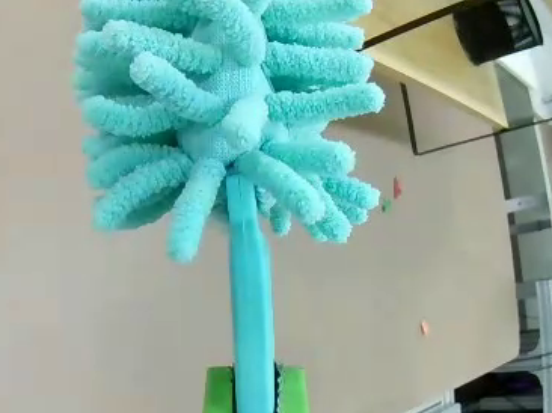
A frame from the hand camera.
The depth of the point at column 47, row 222 is 406 mm.
The point at column 56, row 354 has a depth from the camera of 389 mm.
The point at column 290, row 38 and the point at column 53, row 181 are 333 mm apart.
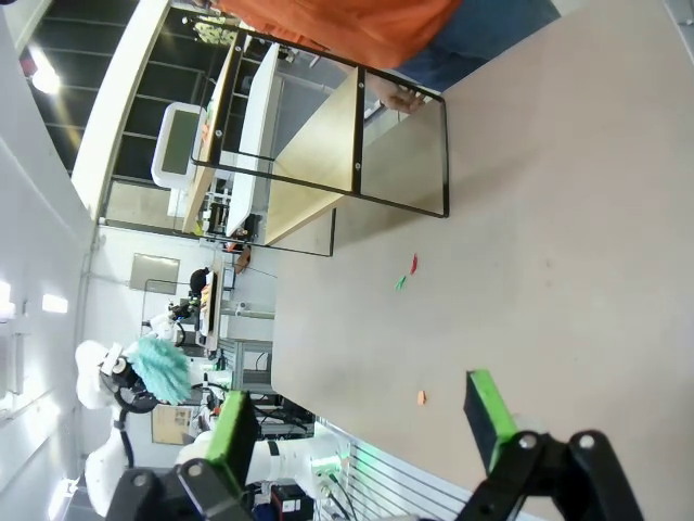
The depth of the point at column 400, row 295 is 640 mm.
The point at column 488, row 328 has a depth from the camera of 462 mm.
The point at column 400, row 295 and the point at column 563, row 149 are 350 mm apart.
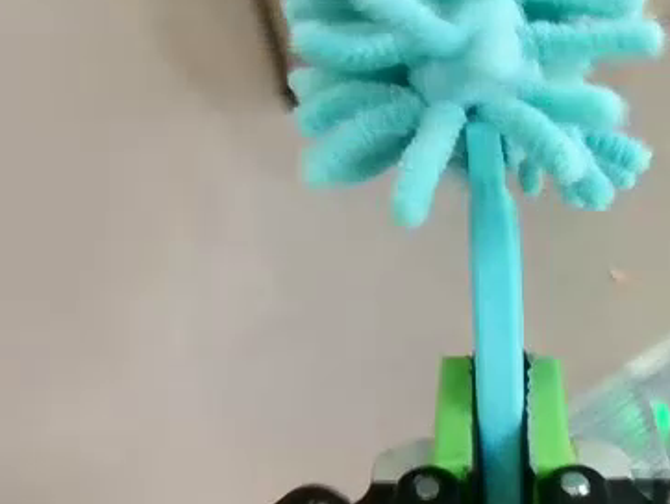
The depth of the point at column 669, row 45 is 949 mm.
The point at column 272, row 473 has a depth from the camera of 560 mm.
The point at column 28, row 347 and the point at column 187, row 397 are 137 mm apart.
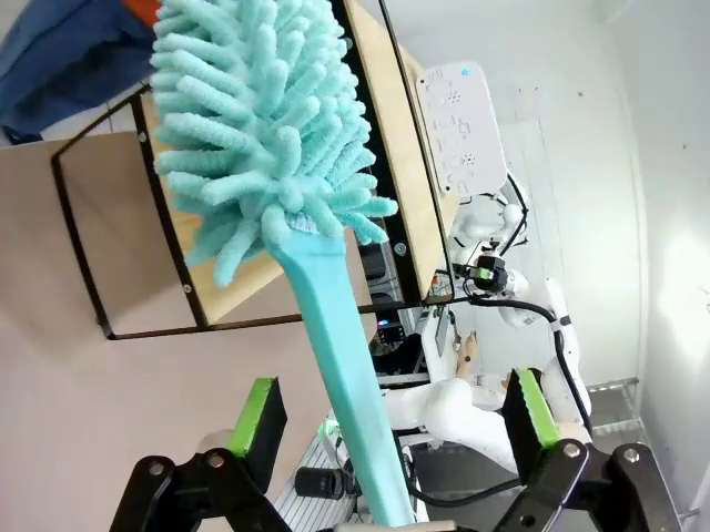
The depth of the point at column 434, row 349 is 2395 mm.
The point at column 666, row 358 has a depth from the camera of 2720 mm.
The point at column 434, row 128 and the point at column 88, row 205 are 383 mm apart.
